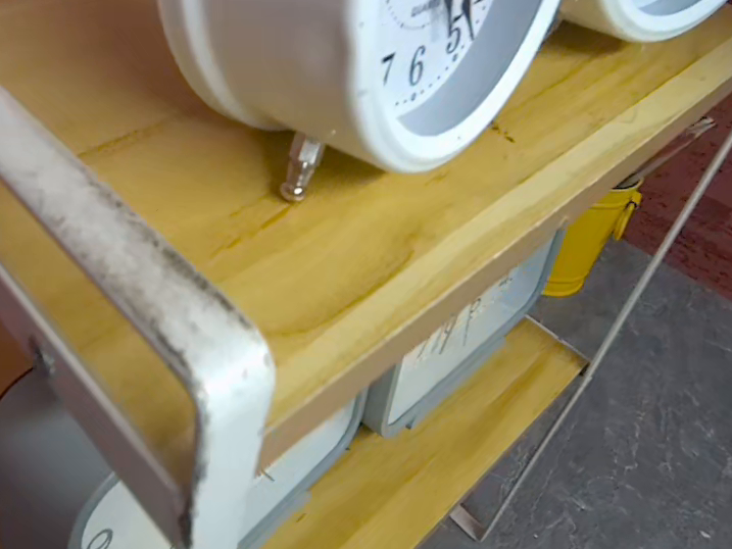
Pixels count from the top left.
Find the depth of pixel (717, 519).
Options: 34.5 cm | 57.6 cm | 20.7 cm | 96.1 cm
57.6 cm

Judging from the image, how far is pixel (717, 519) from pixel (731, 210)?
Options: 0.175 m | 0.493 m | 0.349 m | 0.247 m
0.349 m

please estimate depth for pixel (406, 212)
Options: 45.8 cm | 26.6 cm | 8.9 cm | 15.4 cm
15.4 cm

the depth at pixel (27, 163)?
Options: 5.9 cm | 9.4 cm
9.4 cm

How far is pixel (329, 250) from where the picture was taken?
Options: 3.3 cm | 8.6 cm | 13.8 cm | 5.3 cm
13.8 cm

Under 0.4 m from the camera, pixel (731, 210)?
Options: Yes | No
No

